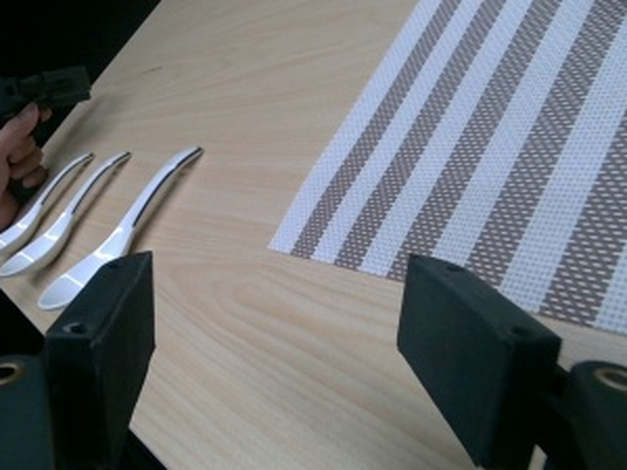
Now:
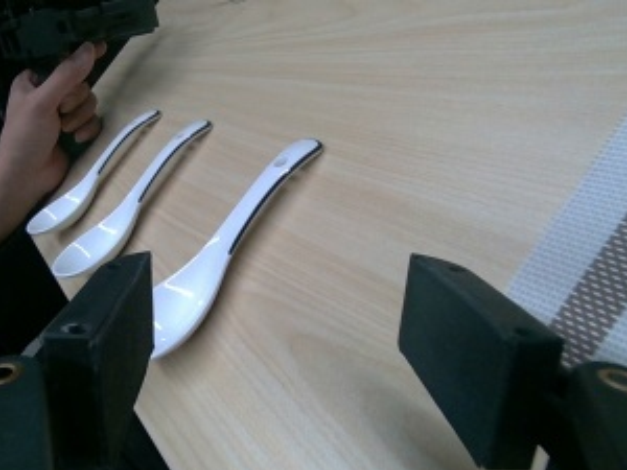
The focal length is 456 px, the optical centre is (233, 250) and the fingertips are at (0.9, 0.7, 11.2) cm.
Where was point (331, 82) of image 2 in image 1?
[211, 110]
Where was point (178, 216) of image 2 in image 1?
[102, 220]
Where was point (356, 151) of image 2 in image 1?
[223, 148]
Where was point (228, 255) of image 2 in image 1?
[131, 232]
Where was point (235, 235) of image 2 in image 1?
[135, 217]
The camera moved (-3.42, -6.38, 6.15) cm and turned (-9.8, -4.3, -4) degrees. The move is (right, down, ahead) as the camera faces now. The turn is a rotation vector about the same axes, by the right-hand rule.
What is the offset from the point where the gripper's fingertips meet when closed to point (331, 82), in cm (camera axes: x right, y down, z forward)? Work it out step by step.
In image 1: (211, 110)
Lens distortion: small
Without the rotation = (211, 110) rotated by (9.8, 4.3, 4) degrees = (258, 19)
Parallax in x = 258 - 331 = -73 px
Pixels from centre = 258 - 233 = 25 px
Depth = (focal length * move right - pixels from centre * move ahead) / parallax = (456 * (-3.42) - 25 * 6.15) / (-73) = (-1559.52 - 153.75) / (-73) = -1713.27 / (-73) = 23.5 cm
Right of the camera = (x - centre x) * depth / focal length = (331 - 233) * 23.5 / 456 = 5.1 cm
Down from the camera = (y - centre y) * depth / focal length = (82 - 250) * 23.5 / 456 = -8.7 cm
From the fingertips = (right, down, depth) - fingertips = (5.1, -8.7, 23.5) - (0.9, 0.7, 11.2) = (4.2, -9.4, 12.3) cm
Is that point where the fingertips would close? no
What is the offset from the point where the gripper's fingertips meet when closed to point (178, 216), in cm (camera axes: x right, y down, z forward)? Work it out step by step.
In image 1: (102, 220)
Lens distortion: small
Without the rotation = (102, 220) rotated by (9.8, 4.3, 4) degrees = (140, 133)
Parallax in y = 133 - 216 = -83 px
Pixels from centre = 133 - 250 = -117 px
Depth = (focal length * move down - pixels from centre * move ahead) / parallax = (456 * (-6.38) - (-117) * 6.15) / (-83) = (-2909.28 - (-719.55)) / (-83) = -2189.73 / (-83) = 26.4 cm
Right of the camera = (x - centre x) * depth / focal length = (178 - 233) * 26.4 / 456 = -3.2 cm
Down from the camera = (y - centre y) * depth / focal length = (216 - 250) * 26.4 / 456 = -2.0 cm
From the fingertips = (right, down, depth) - fingertips = (-3.2, -2.0, 26.4) - (0.9, 0.7, 11.2) = (-4.1, -2.7, 15.2) cm
Is that point where the fingertips would close? no
